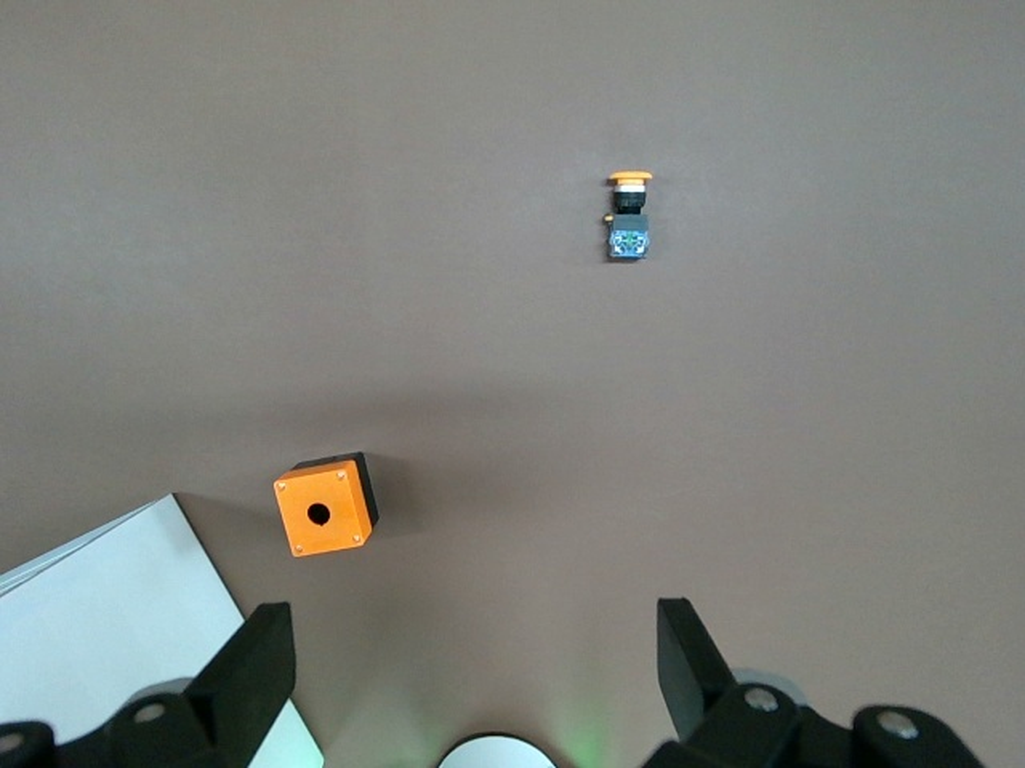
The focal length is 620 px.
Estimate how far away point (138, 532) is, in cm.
57.4
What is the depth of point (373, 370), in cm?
62.0
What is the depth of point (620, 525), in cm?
63.9
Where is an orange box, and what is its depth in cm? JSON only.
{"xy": [325, 495], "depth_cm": 57.9}
